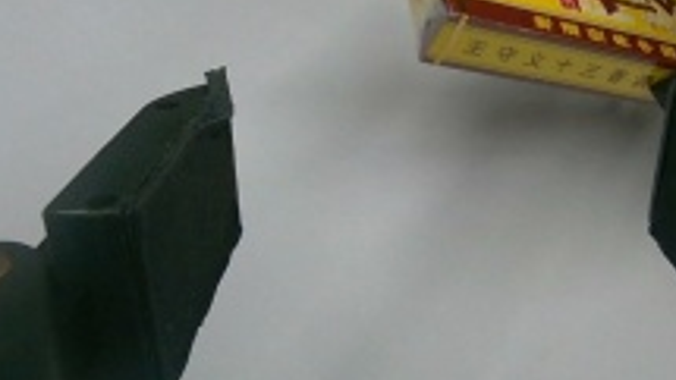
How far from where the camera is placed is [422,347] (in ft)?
0.73

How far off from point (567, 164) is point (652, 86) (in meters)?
0.05

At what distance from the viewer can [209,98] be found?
100 mm

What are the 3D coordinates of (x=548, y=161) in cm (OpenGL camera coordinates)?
(8.9, 1.2, -28.0)

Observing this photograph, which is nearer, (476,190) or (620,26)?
(620,26)

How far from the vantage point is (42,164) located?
247mm

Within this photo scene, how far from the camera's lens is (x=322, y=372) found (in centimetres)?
21.2

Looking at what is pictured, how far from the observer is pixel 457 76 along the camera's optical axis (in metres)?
0.30

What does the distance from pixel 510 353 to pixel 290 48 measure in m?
0.16

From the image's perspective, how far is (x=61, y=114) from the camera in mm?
262

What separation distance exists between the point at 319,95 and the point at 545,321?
0.13 metres

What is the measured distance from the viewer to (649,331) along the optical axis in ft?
0.77

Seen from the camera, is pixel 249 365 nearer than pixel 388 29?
Yes

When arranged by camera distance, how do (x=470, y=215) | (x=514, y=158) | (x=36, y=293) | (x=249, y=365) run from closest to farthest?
(x=36, y=293), (x=249, y=365), (x=470, y=215), (x=514, y=158)

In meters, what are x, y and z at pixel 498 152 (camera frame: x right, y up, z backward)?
(0.067, 0.016, -0.280)

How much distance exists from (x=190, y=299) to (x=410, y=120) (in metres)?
0.20

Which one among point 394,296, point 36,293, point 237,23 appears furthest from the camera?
point 237,23

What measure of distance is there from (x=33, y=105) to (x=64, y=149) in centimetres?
2.6

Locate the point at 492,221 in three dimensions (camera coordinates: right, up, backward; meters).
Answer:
(0.059, -0.012, -0.257)

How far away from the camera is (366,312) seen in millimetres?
227

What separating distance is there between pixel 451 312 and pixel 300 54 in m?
0.14

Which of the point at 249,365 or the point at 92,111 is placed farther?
the point at 92,111

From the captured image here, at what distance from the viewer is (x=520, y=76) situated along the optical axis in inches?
9.30
